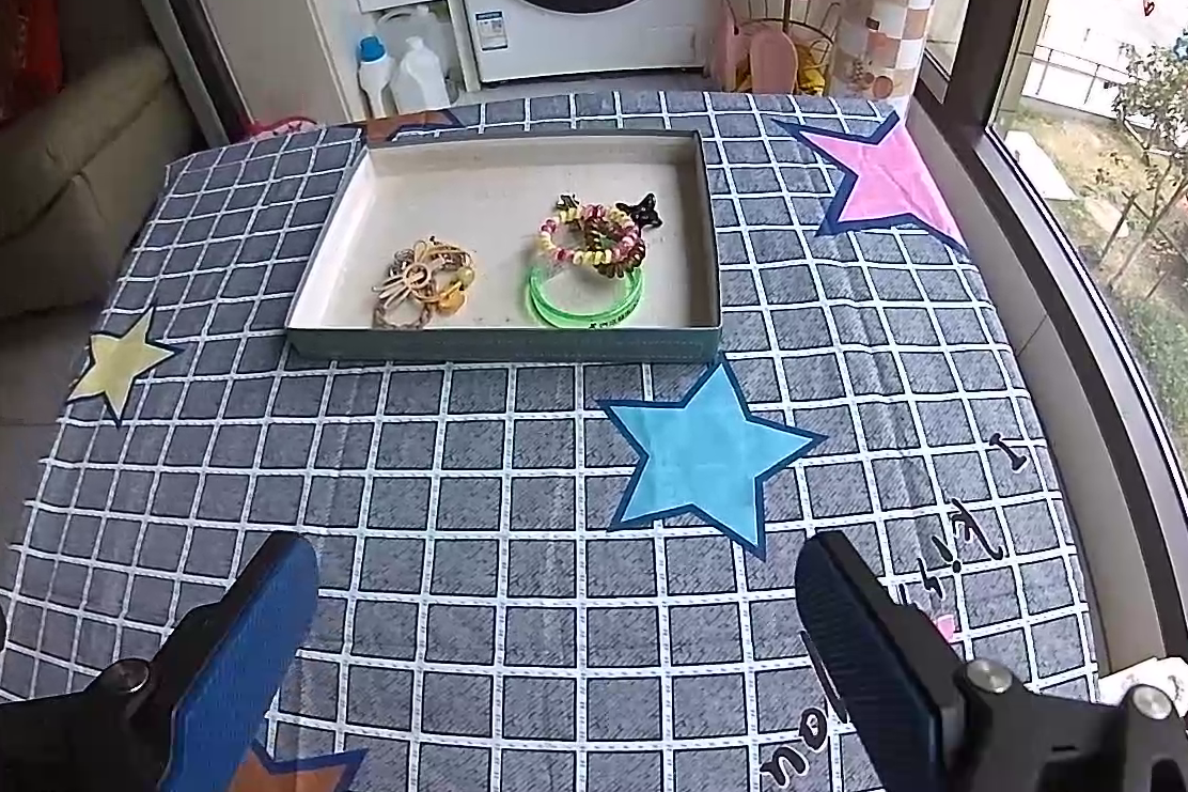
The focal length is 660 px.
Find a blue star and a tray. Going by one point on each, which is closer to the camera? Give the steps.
Blue star: at (709, 455), depth ≈ 37.6 cm
Tray: at (484, 195), depth ≈ 52.9 cm
Depths: 37.6 < 52.9
Closer to the camera: blue star
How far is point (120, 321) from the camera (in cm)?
50.5
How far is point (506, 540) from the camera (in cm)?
35.9
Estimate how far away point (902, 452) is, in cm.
35.9
